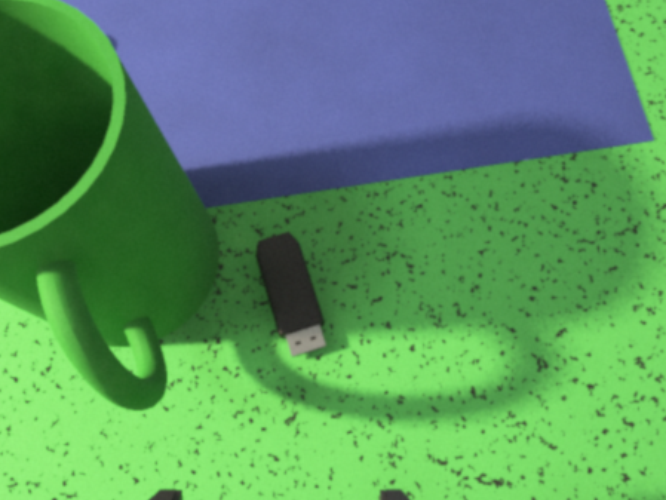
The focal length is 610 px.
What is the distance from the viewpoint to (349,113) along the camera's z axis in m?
0.282

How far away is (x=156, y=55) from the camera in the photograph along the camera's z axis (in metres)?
0.296

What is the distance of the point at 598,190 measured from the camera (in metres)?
0.266

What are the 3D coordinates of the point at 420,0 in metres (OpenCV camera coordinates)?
(0.042, -0.121, 0.302)

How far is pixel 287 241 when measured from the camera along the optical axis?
0.831ft

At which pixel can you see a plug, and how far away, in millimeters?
(291, 293), 245 millimeters

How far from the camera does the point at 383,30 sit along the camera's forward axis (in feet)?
0.974

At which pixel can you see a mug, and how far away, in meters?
(2, 153), 0.218 meters

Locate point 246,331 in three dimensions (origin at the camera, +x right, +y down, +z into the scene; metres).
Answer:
(-0.035, 0.034, 0.250)

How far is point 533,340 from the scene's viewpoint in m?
0.245

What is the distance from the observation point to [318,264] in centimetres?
25.9

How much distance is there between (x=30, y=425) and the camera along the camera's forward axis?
0.240m
